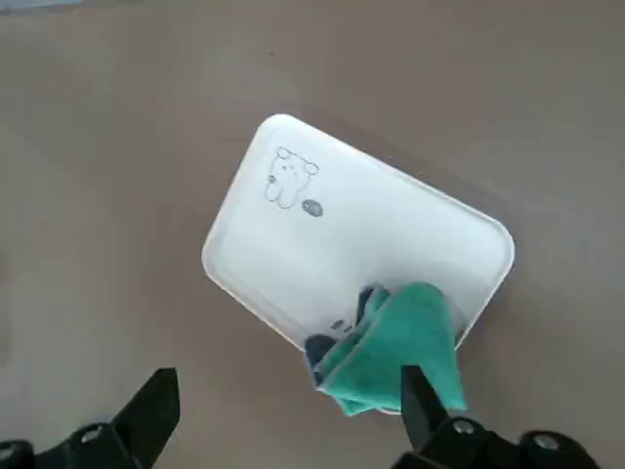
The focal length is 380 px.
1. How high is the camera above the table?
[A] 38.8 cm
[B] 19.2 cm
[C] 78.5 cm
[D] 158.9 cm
A
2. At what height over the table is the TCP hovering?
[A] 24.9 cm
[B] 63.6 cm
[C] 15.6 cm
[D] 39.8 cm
A
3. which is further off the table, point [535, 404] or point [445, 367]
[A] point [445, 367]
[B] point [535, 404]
A
